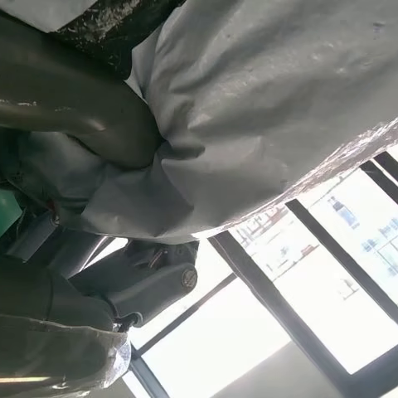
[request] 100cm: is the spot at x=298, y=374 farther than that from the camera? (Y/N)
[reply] Y
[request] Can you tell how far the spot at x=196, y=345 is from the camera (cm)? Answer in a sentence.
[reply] The z-distance from the camera to the spot at x=196, y=345 is 279.5cm.
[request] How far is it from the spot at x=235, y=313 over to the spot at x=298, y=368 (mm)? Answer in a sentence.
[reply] A straight line from the spot at x=235, y=313 to the spot at x=298, y=368 would be 563mm long.
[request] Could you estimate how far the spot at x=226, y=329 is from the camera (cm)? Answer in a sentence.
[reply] Measured from the camera, the spot at x=226, y=329 is 275.2cm away.
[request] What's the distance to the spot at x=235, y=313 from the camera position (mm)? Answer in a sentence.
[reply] The range from the camera to the spot at x=235, y=313 is 2752mm.
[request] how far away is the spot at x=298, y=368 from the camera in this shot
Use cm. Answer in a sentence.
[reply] The distance from the camera to the spot at x=298, y=368 is 256.9cm.
